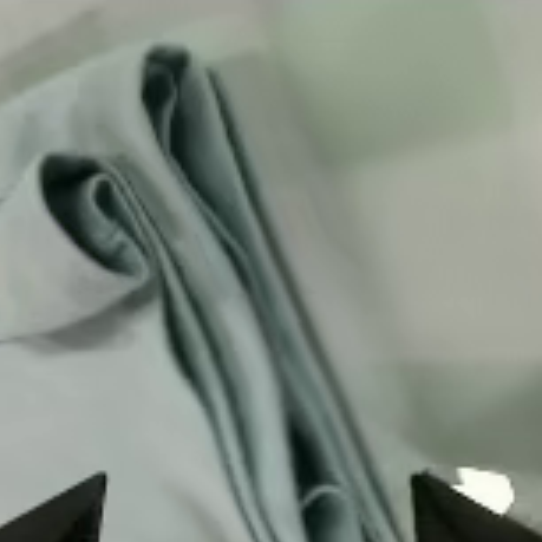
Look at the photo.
Prompt: Quick one: depth of the surface at (285,242)?
1. 0.185 metres 2. 0.364 metres 3. 0.260 metres 4. 0.132 metres
Response: 1.

Prompt: Quick one: depth of the surface at (433,504)?
1. 0.175 metres 2. 0.300 metres 3. 0.102 metres 4. 0.516 metres
Response: 1.

Prompt: Quick one: depth of the surface at (54,536)?
1. 0.074 metres 2. 0.151 metres
Response: 2.

Prompt: Quick one: depth of the surface at (61,511)?
1. 0.085 metres 2. 0.044 metres 3. 0.311 metres 4. 0.162 metres
Response: 4.

